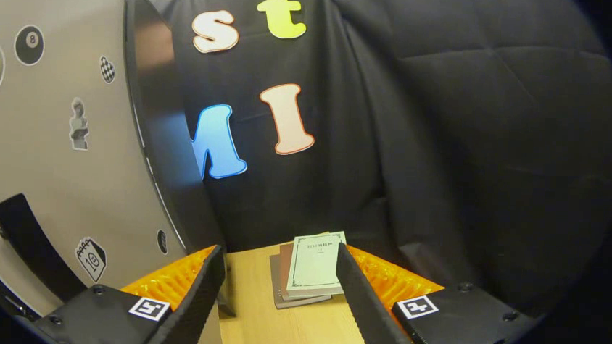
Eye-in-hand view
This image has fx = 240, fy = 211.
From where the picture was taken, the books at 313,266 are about 0.604 m away.
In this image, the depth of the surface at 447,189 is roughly 0.676 m.
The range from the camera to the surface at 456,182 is 0.639 m.
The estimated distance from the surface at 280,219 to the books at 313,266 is 0.418 m.
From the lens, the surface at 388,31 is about 0.659 m away.
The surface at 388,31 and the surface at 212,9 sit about 0.737 m from each other.
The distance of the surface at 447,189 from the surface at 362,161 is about 0.381 m.
